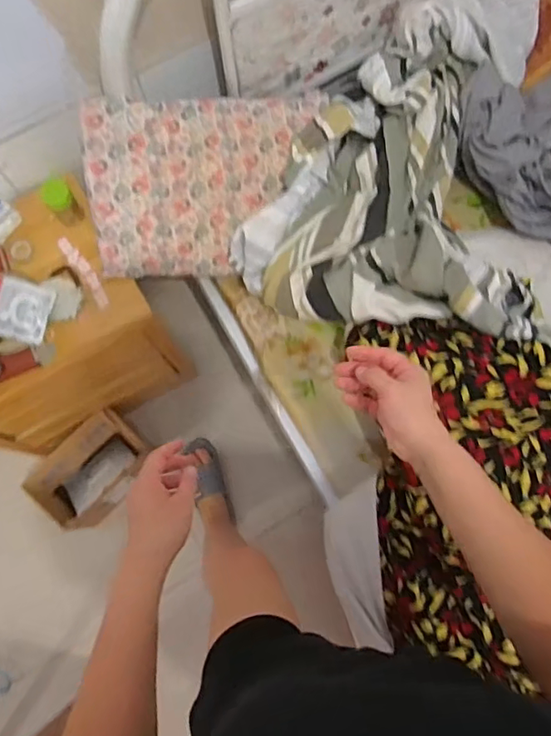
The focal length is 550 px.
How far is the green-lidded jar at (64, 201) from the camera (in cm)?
105.9
